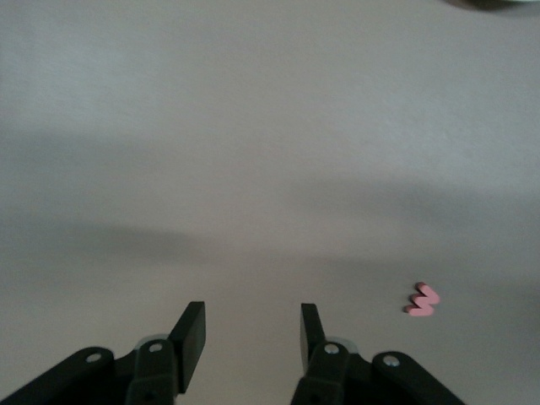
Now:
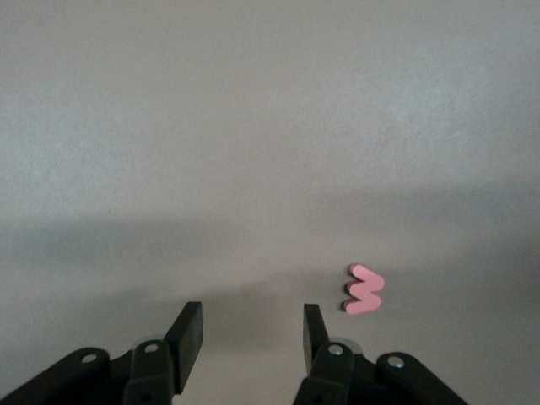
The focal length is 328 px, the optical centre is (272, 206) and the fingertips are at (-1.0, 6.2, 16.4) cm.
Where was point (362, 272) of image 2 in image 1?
[426, 290]
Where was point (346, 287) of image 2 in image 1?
[411, 297]
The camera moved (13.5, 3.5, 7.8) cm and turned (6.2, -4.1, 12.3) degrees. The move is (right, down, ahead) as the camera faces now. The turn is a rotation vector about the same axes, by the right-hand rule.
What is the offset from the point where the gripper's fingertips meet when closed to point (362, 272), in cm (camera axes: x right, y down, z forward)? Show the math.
In image 1: (426, 290)
Lens distortion: small
Corrected for the turn = (426, 290) rotated by (-6.2, 4.1, -12.3) degrees = (480, 293)
Parallax in x = 480 - 362 = 118 px
Pixels from centre = 480 - 272 = 208 px
Depth = (focal length * move right - pixels from centre * move ahead) / parallax = (328 * 13.5 - 208 * 7.8) / 118 = (4428 - 1622.4) / 118 = 2805.6 / 118 = 23.8 cm
Right of the camera = (x - centre x) * depth / focal length = (362 - 272) * 23.8 / 328 = 6.5 cm
Down from the camera = (y - centre y) * depth / focal length = (272 - 206) * 23.8 / 328 = 4.8 cm
Offset = (right, down, depth) - fingertips = (6.5, 4.8, 23.8) - (-1.0, 6.2, 16.4) = (7.5, -1.4, 7.4) cm
Would the fingertips close on that exact spot? no
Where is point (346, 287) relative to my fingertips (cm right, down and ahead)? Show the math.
In image 1: (411, 297)
Lens distortion: small
Corrected for the turn = (411, 297) rotated by (-6.2, 4.1, -12.3) degrees = (466, 303)
Parallax in x = 466 - 346 = 120 px
Pixels from centre = 466 - 272 = 194 px
Depth = (focal length * move right - pixels from centre * move ahead) / parallax = (328 * 13.5 - 194 * 7.8) / 120 = (4428 - 1513.2) / 120 = 2914.8 / 120 = 24.3 cm
Right of the camera = (x - centre x) * depth / focal length = (346 - 272) * 24.3 / 328 = 5.5 cm
Down from the camera = (y - centre y) * depth / focal length = (287 - 206) * 24.3 / 328 = 6.0 cm
Offset = (right, down, depth) - fingertips = (5.5, 6.0, 24.3) - (-1.0, 6.2, 16.4) = (6.5, -0.2, 7.9) cm
Would the fingertips close on that exact spot? no
